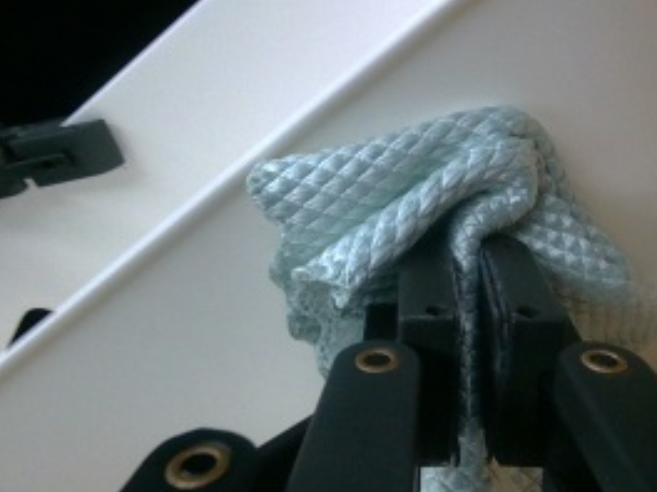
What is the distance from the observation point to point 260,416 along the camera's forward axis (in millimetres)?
132

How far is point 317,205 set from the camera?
91 mm

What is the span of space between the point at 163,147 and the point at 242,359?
0.186m

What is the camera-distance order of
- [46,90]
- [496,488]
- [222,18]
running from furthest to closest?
[46,90], [222,18], [496,488]

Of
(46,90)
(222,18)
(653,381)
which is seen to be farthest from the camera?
(46,90)

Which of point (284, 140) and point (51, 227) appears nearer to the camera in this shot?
point (284, 140)

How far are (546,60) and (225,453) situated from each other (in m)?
0.075

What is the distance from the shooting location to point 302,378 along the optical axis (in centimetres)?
12.5

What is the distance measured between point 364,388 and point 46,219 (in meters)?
0.262

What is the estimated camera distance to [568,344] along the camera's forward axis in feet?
0.232

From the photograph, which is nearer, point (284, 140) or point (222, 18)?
point (284, 140)

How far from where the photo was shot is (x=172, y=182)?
0.940 feet

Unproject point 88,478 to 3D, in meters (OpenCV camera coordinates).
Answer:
(-0.055, 0.054, 0.132)

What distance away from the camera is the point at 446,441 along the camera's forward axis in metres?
0.078

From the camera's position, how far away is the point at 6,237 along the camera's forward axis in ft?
0.917

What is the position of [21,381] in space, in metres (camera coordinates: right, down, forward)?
(-0.055, 0.025, 0.106)

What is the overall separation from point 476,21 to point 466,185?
2.6 centimetres

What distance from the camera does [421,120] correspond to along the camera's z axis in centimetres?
9.1

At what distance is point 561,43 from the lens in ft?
0.274

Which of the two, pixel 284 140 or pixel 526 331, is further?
pixel 284 140

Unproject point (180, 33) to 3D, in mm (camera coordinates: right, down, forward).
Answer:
(-64, -94, 250)

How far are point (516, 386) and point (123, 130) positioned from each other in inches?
9.56
